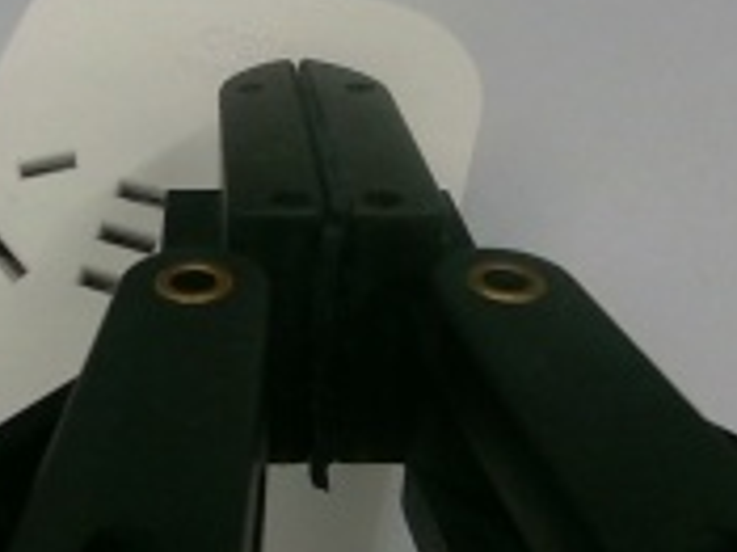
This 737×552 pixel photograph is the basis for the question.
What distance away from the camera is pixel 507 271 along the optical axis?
3.20 inches

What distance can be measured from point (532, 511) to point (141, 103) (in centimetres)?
8.5

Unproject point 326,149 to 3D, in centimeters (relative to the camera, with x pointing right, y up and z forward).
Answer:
(-0.4, 1.3, 9.2)

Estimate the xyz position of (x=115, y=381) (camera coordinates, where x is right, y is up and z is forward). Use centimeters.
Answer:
(-1.8, -0.7, 6.4)

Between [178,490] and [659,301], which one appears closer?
[178,490]

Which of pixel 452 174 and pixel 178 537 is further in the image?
pixel 452 174

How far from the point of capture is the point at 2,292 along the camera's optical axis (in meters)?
0.113

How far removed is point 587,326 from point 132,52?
0.082 meters

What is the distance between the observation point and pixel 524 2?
6.88 inches

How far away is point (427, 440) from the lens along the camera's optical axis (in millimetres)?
85

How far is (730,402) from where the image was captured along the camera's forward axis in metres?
0.147

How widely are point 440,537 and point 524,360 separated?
22 millimetres

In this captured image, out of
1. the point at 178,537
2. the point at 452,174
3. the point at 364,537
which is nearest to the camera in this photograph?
the point at 178,537

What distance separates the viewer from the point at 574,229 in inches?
6.18

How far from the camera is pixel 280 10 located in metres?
0.132

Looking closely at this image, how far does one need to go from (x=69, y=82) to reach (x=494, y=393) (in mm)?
86

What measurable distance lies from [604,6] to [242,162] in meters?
0.110

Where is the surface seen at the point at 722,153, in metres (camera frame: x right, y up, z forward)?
(0.059, 0.021, 0.164)

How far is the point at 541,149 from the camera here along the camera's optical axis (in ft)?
0.533

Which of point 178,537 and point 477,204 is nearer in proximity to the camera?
point 178,537

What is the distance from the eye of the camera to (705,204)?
16.0cm

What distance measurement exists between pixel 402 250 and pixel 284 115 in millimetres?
24

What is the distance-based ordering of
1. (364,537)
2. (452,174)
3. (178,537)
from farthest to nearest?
1. (452,174)
2. (364,537)
3. (178,537)
